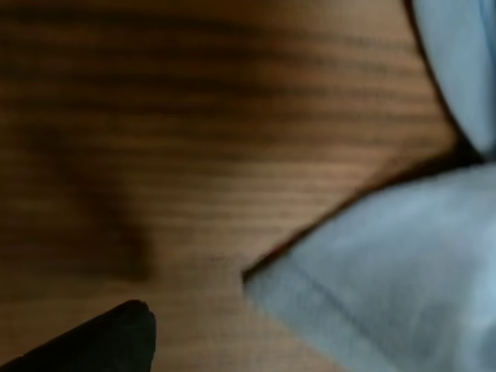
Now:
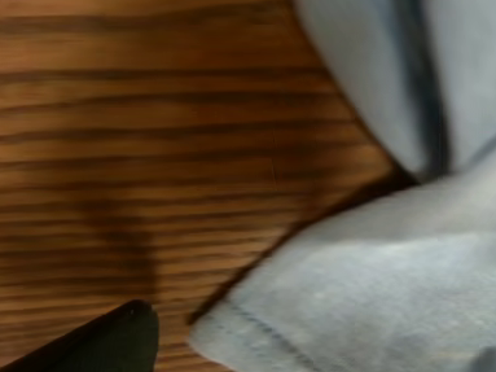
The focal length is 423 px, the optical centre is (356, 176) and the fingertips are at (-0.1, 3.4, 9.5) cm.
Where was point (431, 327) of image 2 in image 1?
[459, 295]
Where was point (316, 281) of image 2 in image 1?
[371, 247]
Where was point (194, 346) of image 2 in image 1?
[250, 299]
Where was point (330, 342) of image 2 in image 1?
[375, 304]
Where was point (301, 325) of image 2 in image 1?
[350, 287]
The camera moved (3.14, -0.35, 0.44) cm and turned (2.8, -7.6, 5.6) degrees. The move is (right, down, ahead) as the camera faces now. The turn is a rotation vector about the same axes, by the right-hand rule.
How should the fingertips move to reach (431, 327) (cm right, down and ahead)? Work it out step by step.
In image 1: (459, 295)
Lens distortion: small
Corrected for the turn = (459, 295) rotated by (-2.8, 7.6, -5.6) degrees = (536, 309)
Parallax in x = 536 − 431 = 105 px
Pixels from centre = 536 − 356 = 180 px
Depth = (focal length × move right − pixels from centre × move ahead) / parallax = (423 × 3.14 − 180 × 0.44) / 105 = (1328.22 − 79.2) / 105 = 1249.02 / 105 = 11.9 cm
Right of the camera = (x − centre x) × depth / focal length = (431 − 356) × 11.9 / 423 = 2.1 cm
Down from the camera = (y − centre y) × depth / focal length = (327 − 176) × 11.9 / 423 = 4.2 cm
From the fingertips = (right, down, depth) − fingertips = (2.1, 4.2, 11.9) − (-0.1, 3.4, 9.5) = (2.2, 0.8, 2.4) cm
Would closing now pinch that exact spot? no
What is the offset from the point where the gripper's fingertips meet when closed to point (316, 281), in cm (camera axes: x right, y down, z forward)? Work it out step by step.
In image 1: (371, 247)
Lens distortion: small
Corrected for the turn = (371, 247) rotated by (-2.8, 7.6, -5.6) degrees = (436, 265)
Parallax in x = 436 − 316 = 120 px
Pixels from centre = 436 − 356 = 80 px
Depth = (focal length × move right − pixels from centre × move ahead) / parallax = (423 × 3.14 − 80 × 0.44) / 120 = (1328.22 − 35.2) / 120 = 1293.02 / 120 = 10.8 cm
Right of the camera = (x − centre x) × depth / focal length = (316 − 356) × 10.8 / 423 = -1.0 cm
Down from the camera = (y − centre y) × depth / focal length = (281 − 176) × 10.8 / 423 = 2.7 cm
From the fingertips = (right, down, depth) − fingertips = (-1.0, 2.7, 10.8) − (-0.1, 3.4, 9.5) = (-0.9, -0.7, 1.3) cm
Would closing now pinch that exact spot? maybe
